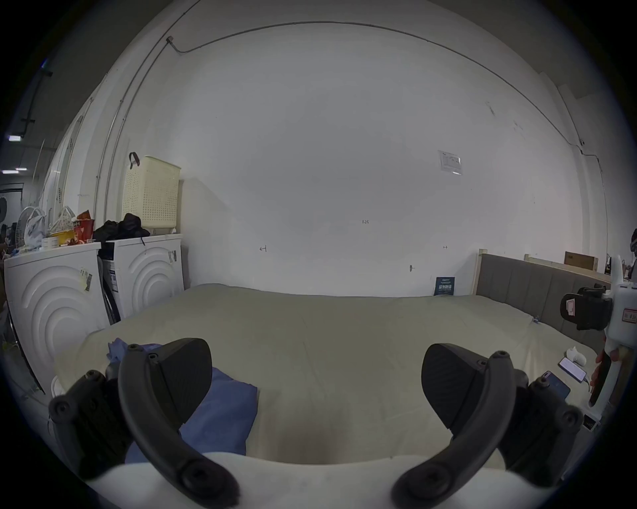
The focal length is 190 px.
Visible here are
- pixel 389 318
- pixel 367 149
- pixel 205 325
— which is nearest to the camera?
pixel 205 325

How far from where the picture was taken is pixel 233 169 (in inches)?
43.92

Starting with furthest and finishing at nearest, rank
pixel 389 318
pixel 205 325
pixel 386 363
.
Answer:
pixel 389 318 → pixel 205 325 → pixel 386 363

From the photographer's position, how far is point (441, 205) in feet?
3.599

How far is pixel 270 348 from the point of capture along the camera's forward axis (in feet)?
1.799

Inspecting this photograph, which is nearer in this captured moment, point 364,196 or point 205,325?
point 205,325

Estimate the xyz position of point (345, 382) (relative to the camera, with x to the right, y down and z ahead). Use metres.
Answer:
(0.069, 0.330, 0.413)

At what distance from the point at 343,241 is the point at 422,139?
958 millimetres

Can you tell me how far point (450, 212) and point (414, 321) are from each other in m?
0.856

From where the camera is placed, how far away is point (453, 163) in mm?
1052

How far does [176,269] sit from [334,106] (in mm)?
1545

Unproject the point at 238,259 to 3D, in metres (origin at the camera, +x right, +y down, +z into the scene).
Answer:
(-0.537, 0.028, 1.183)

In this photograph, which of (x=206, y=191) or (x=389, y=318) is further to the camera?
(x=206, y=191)

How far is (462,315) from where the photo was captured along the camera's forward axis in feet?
2.460

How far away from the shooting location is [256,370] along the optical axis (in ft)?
1.419

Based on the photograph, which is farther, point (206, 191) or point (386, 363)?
point (206, 191)

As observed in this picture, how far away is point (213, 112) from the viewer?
1.054 m

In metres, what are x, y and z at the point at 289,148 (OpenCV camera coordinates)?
(-0.193, -0.696, 1.088)

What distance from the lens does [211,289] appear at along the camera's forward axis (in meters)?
1.063

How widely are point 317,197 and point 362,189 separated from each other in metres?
0.286

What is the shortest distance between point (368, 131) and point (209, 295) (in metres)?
1.436

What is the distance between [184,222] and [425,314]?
1.675 meters

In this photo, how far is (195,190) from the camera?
113.9 centimetres
